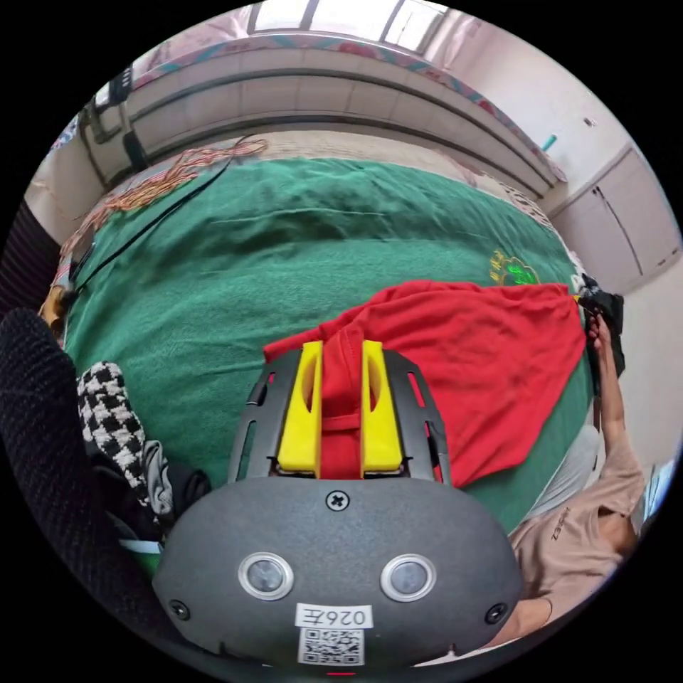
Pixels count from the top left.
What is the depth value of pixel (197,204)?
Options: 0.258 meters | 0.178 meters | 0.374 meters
0.258 meters
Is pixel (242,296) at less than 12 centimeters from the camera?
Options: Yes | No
No
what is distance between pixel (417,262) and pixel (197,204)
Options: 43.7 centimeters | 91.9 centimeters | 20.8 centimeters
43.7 centimeters
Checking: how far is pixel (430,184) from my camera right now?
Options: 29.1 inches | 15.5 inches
15.5 inches
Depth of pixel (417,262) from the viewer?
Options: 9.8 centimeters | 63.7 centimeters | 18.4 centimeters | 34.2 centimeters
34.2 centimeters
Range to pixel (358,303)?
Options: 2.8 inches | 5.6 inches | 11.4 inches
11.4 inches
